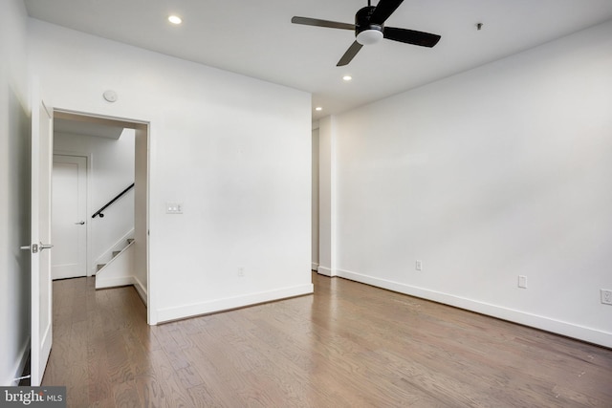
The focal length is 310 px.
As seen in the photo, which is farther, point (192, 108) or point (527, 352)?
point (192, 108)

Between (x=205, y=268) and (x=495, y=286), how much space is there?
3203 millimetres

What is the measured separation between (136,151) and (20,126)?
8.49 ft

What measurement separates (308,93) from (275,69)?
815mm

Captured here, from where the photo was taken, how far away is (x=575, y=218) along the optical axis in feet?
9.47

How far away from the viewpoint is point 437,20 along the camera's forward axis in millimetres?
2639

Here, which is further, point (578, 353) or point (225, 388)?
point (578, 353)

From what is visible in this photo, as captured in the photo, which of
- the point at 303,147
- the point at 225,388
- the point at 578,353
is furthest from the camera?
the point at 303,147

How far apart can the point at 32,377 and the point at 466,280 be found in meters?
3.95

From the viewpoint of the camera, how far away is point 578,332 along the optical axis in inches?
112

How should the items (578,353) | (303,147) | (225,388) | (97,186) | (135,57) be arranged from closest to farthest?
(225,388)
(578,353)
(135,57)
(303,147)
(97,186)

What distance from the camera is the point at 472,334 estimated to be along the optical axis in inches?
117

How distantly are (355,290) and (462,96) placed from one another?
9.45 feet

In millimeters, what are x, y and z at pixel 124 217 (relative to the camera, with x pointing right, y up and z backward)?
(-3407, -252, -5879)

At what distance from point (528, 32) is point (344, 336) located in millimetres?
3236

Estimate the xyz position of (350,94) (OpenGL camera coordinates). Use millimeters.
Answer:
(628, 1552, -4414)

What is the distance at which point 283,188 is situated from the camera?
4125mm

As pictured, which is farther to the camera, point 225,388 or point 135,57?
point 135,57

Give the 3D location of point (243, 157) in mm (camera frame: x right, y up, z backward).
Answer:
(-759, 568, -3787)

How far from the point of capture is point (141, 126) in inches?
131

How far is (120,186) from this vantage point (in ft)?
19.3

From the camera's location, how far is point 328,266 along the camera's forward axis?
541 cm

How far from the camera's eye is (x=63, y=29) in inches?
110
